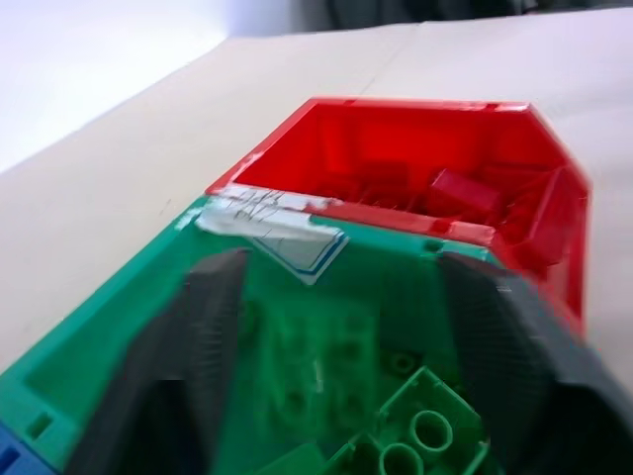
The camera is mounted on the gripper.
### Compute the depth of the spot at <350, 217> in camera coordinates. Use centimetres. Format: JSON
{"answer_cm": 16.0}

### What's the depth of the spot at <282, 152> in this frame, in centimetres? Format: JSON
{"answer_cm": 23.6}

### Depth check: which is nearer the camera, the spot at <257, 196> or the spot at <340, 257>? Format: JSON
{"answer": "spot at <340, 257>"}

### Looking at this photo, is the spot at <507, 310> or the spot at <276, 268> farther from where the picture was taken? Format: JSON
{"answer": "spot at <276, 268>"}

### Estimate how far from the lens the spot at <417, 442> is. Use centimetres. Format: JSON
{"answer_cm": 12.2}

